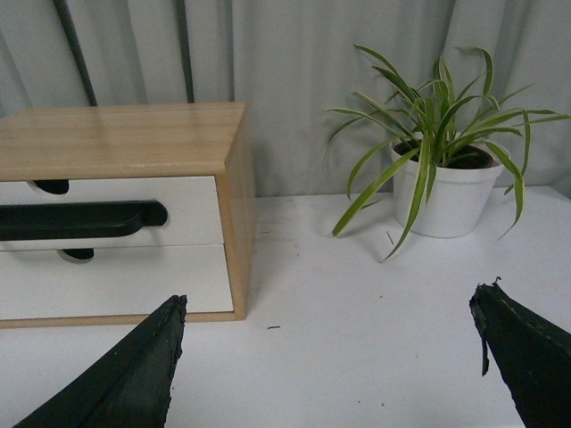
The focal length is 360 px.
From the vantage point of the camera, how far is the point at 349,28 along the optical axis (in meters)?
0.548

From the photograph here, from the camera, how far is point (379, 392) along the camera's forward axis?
1.161 ft

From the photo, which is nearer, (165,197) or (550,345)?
(550,345)

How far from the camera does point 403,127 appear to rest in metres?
0.595

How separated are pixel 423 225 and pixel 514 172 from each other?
0.558 ft

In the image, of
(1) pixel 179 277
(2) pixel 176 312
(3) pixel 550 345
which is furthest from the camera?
(1) pixel 179 277

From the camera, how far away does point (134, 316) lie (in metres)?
0.431

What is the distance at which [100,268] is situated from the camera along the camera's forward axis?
15.35 inches

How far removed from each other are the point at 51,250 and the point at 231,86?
1.202 feet

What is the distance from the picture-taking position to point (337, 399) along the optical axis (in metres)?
0.349

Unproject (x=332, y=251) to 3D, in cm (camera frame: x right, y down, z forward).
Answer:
(7.3, 5.3, 55.8)

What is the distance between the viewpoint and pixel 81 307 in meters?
0.422

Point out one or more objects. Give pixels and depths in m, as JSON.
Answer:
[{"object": "pot", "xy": [446, 197], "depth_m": 0.523}]

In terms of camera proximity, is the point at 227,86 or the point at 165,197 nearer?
the point at 165,197

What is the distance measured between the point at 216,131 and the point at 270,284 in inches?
8.64

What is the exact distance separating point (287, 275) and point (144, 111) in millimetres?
322

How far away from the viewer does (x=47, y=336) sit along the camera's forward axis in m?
0.427

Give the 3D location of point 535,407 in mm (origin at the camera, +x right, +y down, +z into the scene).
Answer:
(57, 43, 80)
